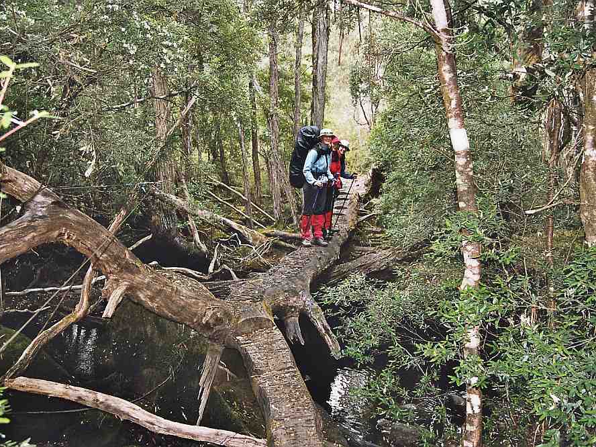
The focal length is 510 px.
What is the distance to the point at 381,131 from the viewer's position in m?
9.62

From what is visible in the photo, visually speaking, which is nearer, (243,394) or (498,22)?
(498,22)

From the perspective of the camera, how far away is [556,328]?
14.0 feet

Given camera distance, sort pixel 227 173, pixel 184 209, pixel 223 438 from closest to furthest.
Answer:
pixel 223 438 → pixel 184 209 → pixel 227 173

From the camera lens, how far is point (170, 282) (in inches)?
227

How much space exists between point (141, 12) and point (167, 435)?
16.5 feet

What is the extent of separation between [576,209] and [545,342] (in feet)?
8.25

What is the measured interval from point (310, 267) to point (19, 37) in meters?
5.11

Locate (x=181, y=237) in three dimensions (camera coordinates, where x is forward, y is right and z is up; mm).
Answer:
(10047, -2277, -282)

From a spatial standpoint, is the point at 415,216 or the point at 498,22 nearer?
the point at 498,22

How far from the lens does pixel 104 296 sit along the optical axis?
5.43 meters

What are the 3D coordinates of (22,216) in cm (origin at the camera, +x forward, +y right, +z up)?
(453, -243, 6)

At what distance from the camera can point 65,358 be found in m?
7.63

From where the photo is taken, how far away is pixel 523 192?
5.86 meters

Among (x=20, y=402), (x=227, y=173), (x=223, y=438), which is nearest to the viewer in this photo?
(x=223, y=438)

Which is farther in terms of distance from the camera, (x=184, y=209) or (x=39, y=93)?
(x=184, y=209)

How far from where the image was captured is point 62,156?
7.37m

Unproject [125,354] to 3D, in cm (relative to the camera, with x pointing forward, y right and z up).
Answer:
(804, -270, -204)

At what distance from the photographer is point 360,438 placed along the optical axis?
6.31m

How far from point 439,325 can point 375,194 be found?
5733mm

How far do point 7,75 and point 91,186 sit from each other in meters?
6.07

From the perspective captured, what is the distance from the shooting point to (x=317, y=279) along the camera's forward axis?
895 cm

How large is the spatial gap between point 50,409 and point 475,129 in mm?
6083
